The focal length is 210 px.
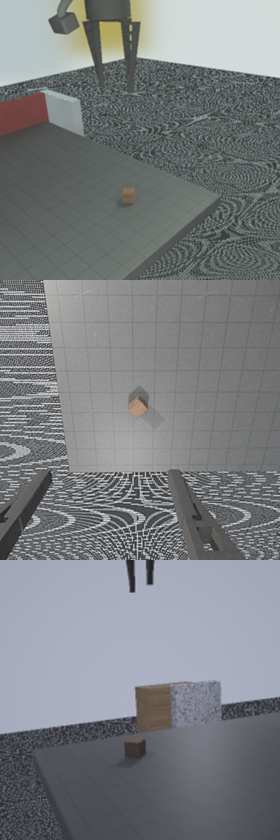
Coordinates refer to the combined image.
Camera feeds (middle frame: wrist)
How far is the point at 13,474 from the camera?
1416mm

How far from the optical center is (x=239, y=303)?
0.345 metres

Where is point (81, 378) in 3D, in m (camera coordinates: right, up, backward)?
(-0.108, 0.077, -0.383)

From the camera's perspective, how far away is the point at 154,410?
40.8 cm

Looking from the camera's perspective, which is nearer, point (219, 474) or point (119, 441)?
point (119, 441)

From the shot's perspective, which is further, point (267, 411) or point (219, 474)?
point (219, 474)

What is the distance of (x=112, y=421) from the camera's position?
41.4cm

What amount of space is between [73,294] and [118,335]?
93 mm

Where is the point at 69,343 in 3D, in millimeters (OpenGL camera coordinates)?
(-125, 135, -361)

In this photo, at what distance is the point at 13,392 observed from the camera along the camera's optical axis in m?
1.217

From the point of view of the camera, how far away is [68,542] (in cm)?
165.2

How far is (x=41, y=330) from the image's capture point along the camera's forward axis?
43.42 inches

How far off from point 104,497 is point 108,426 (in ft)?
4.039

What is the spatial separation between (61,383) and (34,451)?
1153 millimetres

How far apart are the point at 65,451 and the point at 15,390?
472 millimetres

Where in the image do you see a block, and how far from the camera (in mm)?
[138, 407], 377 mm

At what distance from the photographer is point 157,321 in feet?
1.154
